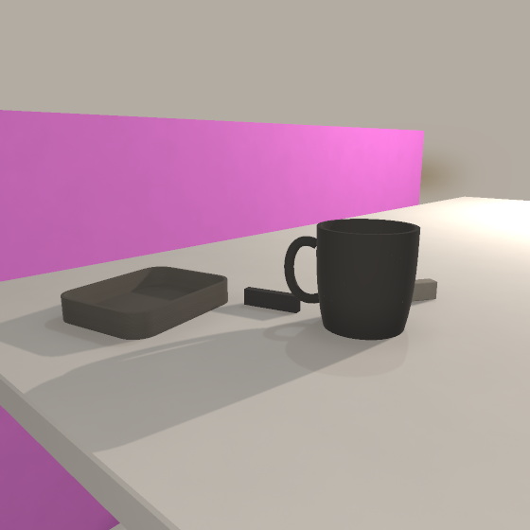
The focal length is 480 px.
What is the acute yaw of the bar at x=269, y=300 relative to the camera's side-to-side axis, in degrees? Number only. 28
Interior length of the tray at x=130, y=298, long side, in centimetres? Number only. 14.6
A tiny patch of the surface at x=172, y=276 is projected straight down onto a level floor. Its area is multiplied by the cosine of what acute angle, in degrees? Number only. 90
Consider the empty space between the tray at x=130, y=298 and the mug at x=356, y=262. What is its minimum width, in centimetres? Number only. 8.2
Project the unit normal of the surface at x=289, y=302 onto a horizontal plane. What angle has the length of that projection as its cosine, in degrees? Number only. 0
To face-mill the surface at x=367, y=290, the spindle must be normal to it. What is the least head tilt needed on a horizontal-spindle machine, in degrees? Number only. 4
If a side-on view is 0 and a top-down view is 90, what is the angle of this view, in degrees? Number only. 14
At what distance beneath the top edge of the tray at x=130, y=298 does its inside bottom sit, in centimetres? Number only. 2.3
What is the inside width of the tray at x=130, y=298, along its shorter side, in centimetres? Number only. 11.4
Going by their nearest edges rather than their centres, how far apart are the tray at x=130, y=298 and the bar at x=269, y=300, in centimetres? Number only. 2.1
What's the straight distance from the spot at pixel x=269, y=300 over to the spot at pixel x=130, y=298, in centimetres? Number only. 16.2
